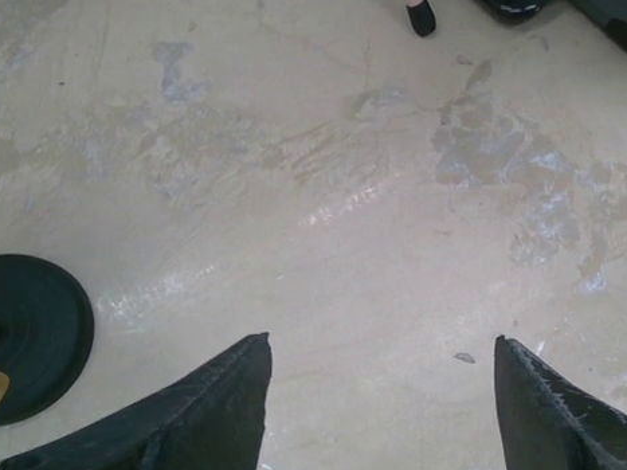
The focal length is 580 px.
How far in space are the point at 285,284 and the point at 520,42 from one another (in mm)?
276

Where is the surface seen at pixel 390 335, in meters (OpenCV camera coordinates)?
(0.053, 0.069, 0.393)

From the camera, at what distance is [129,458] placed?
7.8 cm

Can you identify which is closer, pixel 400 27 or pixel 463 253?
pixel 463 253

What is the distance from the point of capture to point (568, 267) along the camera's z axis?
0.397 m

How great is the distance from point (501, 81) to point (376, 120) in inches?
4.26

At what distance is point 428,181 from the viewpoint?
427 millimetres

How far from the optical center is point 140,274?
420mm

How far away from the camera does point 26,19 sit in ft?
1.623

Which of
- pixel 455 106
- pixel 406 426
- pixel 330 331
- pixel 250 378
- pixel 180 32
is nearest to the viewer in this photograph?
pixel 250 378

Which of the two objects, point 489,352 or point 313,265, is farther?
point 313,265

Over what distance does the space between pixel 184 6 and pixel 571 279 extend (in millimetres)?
372

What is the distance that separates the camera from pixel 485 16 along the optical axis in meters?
0.470

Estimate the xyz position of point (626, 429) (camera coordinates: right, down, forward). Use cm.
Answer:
(4.7, 2.9, 7.9)

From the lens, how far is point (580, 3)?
453 millimetres

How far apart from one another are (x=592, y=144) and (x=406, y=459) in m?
0.277

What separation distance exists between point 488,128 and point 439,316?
0.508ft

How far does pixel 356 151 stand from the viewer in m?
0.439

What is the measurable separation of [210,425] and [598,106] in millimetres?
439

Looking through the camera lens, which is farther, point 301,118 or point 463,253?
point 301,118

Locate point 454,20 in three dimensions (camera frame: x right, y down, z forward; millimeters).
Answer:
(117, -178, 471)

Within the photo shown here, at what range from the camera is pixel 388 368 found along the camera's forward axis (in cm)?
38.6

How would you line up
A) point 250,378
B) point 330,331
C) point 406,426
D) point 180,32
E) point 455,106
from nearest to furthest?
point 250,378
point 406,426
point 330,331
point 455,106
point 180,32
